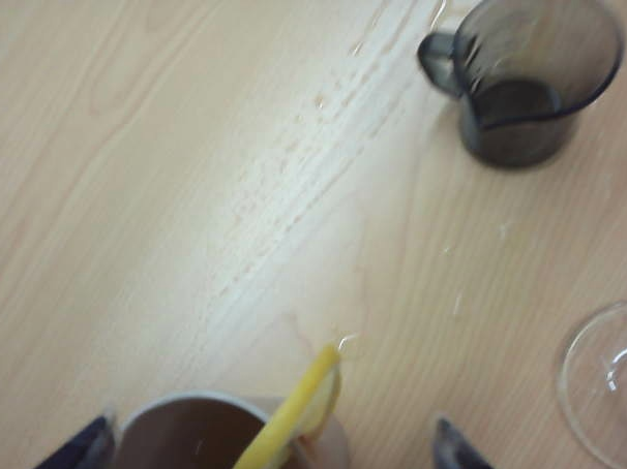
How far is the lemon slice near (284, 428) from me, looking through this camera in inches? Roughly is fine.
5 in
